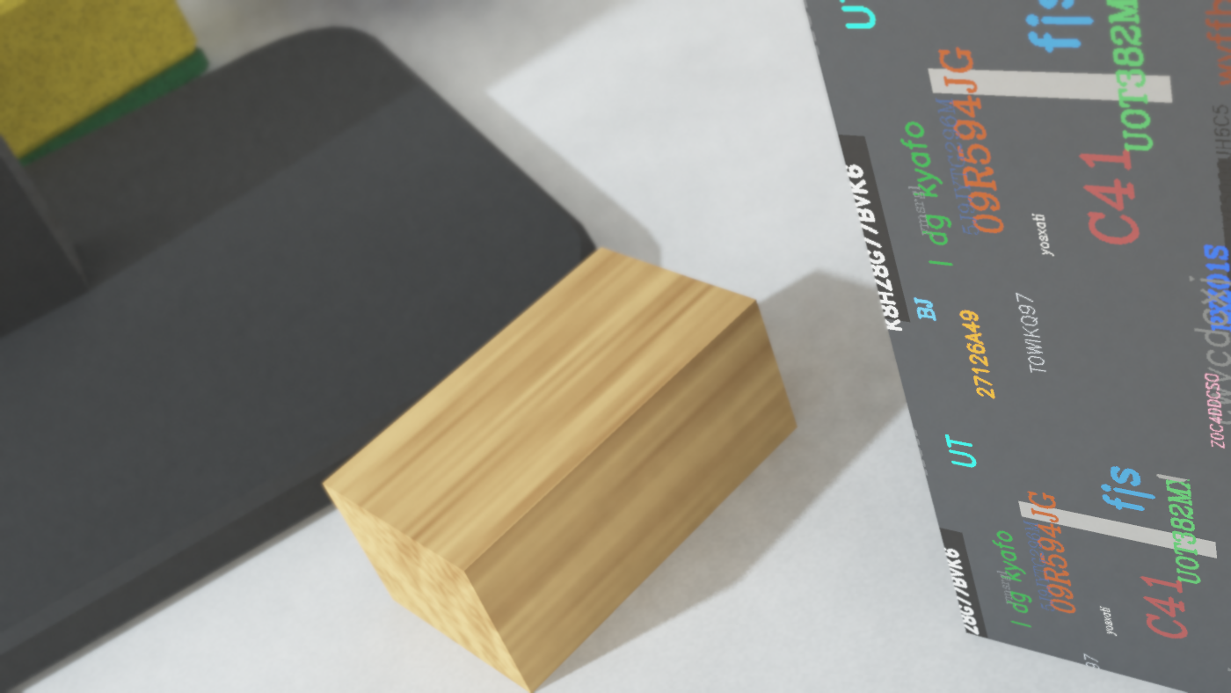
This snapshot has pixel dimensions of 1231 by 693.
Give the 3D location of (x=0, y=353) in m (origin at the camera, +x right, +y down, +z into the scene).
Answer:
(-0.119, 0.001, 0.288)

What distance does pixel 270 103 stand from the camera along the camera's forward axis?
339mm

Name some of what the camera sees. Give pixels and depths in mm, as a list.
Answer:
- block (567, 460): 188 mm

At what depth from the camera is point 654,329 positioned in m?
0.204

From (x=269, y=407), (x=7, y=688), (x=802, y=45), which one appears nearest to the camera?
(x=7, y=688)

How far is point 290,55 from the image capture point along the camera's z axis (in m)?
0.357

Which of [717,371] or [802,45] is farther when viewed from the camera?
[802,45]

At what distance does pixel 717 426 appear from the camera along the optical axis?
0.204 m

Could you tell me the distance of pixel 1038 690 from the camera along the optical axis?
170 millimetres

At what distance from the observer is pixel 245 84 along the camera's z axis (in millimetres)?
352

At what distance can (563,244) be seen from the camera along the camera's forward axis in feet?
0.837

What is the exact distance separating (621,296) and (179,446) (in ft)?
0.270

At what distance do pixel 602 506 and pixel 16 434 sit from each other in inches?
4.95

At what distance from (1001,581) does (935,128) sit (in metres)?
0.061

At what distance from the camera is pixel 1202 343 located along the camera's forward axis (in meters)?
0.129

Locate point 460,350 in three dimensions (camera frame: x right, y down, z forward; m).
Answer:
(-0.025, 0.001, 0.240)

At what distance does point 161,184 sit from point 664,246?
12.5cm

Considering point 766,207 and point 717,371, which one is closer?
point 717,371
